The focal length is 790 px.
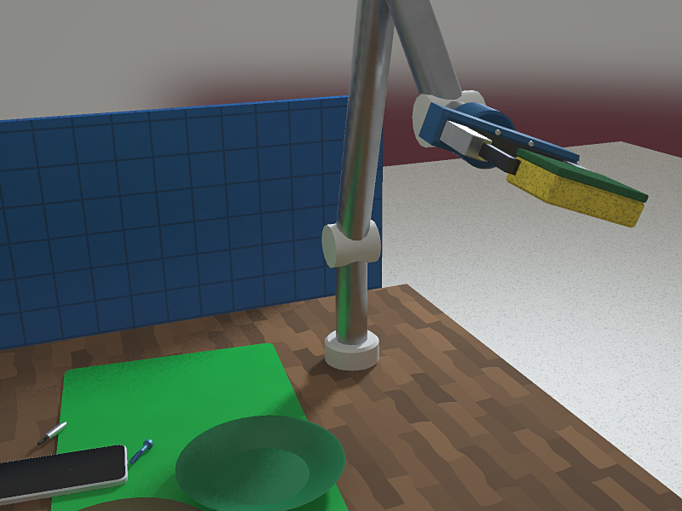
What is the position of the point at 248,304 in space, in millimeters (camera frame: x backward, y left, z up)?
(-1431, 168, -89)

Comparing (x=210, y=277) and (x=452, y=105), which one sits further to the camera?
(x=210, y=277)

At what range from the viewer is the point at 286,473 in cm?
85.5

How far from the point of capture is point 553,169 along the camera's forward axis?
541 mm

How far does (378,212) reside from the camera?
4.822ft

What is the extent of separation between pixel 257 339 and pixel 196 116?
386 mm

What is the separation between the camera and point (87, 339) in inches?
46.87

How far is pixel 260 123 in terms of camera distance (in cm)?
133.3

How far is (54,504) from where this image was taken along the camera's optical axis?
81.6 cm

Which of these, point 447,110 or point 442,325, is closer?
point 447,110

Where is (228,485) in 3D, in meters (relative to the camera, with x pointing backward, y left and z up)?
(-0.837, 0.119, -0.244)

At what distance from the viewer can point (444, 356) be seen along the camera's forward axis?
112.4cm

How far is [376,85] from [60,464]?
0.553 meters

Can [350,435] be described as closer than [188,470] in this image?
No

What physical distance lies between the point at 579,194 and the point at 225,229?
0.899m

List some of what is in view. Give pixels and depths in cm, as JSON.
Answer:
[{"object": "sponge", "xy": [577, 189], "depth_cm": 54.6}, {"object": "plug", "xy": [53, 432], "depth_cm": 93.1}, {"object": "bolt", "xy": [141, 450], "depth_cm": 89.3}, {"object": "plate", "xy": [260, 464], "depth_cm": 87.1}]

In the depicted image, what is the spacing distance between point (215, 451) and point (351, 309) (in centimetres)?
28.0

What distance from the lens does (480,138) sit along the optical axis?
618 millimetres
